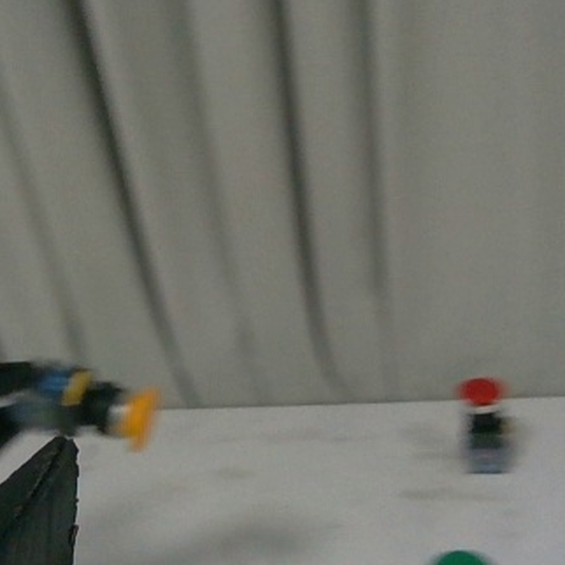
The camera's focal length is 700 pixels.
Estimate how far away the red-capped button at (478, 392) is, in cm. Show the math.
Physical span ≈ 3.7 cm
Edge pixels: (458, 392), (502, 392)
Apparent span = 502 - 458 = 44 px
Depth = focal length × physical span / apparent span = 700 × 3.7 / 44 = 58.9 cm
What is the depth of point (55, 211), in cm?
69.0
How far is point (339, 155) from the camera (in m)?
0.604
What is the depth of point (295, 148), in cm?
61.2
